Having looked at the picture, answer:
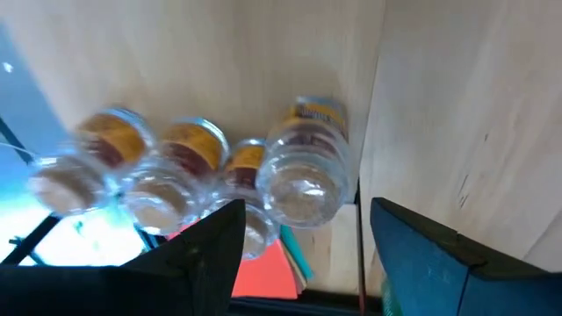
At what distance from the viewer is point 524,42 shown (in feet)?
0.51

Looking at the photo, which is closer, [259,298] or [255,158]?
[255,158]

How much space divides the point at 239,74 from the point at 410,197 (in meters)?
0.18

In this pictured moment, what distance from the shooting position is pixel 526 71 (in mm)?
164

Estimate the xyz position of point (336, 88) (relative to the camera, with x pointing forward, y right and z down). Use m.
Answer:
(0.142, 0.027, -0.036)

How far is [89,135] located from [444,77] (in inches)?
8.22

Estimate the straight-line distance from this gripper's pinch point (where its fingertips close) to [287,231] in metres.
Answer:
0.18

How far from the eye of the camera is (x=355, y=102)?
14.5 centimetres

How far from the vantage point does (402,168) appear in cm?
22.1

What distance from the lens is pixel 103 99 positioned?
6.56 inches

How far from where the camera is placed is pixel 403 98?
186 millimetres

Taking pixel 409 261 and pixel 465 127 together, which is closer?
pixel 409 261

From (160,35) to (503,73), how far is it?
193 mm

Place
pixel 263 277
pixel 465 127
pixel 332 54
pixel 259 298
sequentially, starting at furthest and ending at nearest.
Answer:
pixel 259 298 → pixel 263 277 → pixel 465 127 → pixel 332 54

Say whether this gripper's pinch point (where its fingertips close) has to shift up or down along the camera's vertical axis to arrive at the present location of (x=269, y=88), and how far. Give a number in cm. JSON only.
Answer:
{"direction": "up", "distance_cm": 5.6}

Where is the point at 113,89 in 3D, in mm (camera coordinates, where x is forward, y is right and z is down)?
(162, -97, -40)

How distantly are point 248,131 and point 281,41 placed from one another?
5.4 centimetres

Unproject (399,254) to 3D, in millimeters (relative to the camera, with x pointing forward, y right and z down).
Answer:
(84, 34, 28)

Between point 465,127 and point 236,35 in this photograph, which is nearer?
point 236,35

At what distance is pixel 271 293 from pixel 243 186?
0.818ft

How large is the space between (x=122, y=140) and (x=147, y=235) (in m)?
0.19

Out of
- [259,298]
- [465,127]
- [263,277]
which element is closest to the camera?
[465,127]

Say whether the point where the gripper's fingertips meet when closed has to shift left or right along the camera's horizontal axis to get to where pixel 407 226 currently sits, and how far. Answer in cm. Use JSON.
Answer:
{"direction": "right", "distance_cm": 2.4}

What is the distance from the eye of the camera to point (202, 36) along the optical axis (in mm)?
136

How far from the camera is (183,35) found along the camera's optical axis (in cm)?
13.7

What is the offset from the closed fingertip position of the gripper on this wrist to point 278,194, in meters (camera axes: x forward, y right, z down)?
(0.010, -0.012, -0.005)

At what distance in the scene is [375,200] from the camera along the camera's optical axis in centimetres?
10.3
